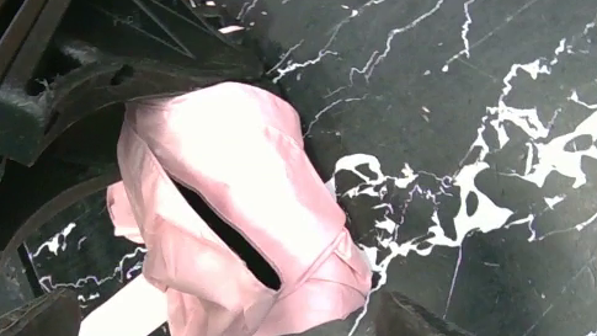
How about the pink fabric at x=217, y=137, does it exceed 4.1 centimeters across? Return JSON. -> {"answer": true}
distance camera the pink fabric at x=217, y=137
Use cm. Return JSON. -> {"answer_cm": 19.8}
